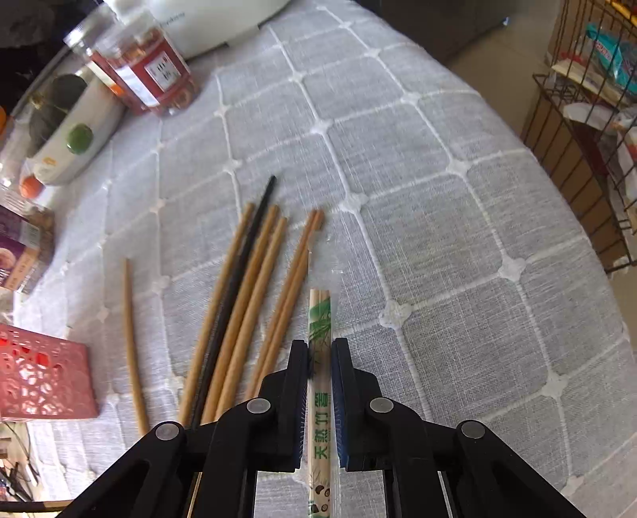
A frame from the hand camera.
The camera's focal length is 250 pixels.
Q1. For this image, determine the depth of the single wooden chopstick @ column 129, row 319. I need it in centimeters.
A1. The single wooden chopstick @ column 129, row 319 sits about 19 centimeters away.

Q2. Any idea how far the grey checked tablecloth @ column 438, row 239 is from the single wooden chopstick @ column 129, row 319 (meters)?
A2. They're about 0.22 meters apart.

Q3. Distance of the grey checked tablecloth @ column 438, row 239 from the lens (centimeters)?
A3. Roughly 15 centimeters from the viewpoint.

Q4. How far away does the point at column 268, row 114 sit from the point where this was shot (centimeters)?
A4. Its depth is about 21 centimeters.

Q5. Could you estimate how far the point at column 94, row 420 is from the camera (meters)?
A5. Maybe 0.17 meters.

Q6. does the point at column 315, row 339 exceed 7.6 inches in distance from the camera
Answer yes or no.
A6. No.

